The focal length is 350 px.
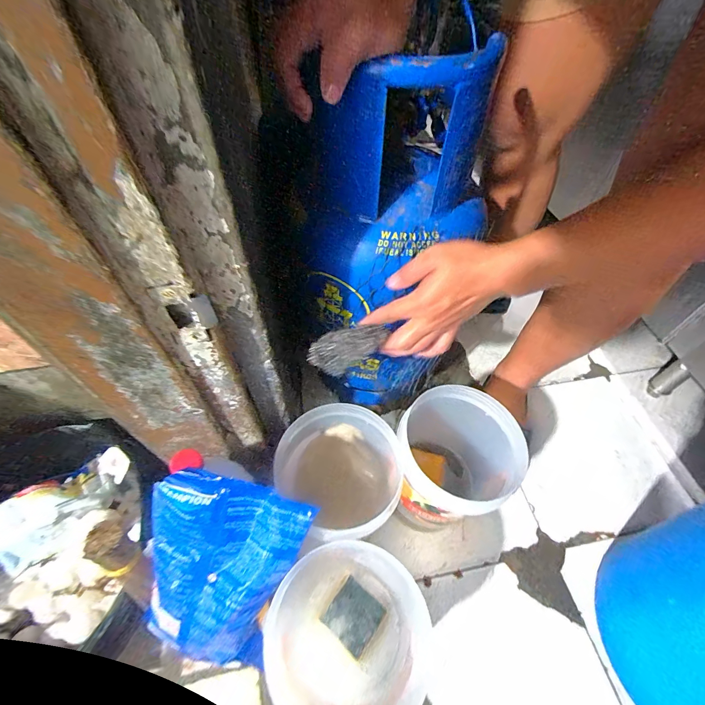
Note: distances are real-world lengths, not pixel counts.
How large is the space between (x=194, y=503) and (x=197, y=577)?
0.101m

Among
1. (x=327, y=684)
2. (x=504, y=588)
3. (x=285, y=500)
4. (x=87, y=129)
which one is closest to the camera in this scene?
(x=87, y=129)

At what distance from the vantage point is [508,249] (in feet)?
1.129

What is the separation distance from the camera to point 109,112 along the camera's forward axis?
0.610 feet

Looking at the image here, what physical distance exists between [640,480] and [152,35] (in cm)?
89.6

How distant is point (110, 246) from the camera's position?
0.237m

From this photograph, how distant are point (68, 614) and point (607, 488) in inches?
37.86

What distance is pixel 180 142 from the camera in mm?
224

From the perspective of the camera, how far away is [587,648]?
514 mm

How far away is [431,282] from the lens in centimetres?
37.1

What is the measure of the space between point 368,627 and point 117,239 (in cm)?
55.3

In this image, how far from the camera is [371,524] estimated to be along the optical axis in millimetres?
413

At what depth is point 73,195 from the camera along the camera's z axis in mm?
207

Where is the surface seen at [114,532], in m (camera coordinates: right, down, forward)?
(-0.273, 0.206, 0.407)

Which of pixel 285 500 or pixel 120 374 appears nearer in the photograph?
pixel 120 374

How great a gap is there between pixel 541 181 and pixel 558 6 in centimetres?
24.1

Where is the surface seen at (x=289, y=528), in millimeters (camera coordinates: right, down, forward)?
(-66, 185, 371)

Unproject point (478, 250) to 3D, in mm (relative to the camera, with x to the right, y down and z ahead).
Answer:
(126, -102, 355)

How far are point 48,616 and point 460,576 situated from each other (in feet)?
2.217

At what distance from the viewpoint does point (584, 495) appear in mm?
643

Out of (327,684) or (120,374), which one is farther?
(327,684)

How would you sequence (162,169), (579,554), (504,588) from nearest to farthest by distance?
(162,169), (504,588), (579,554)

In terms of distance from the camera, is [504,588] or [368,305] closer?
[368,305]
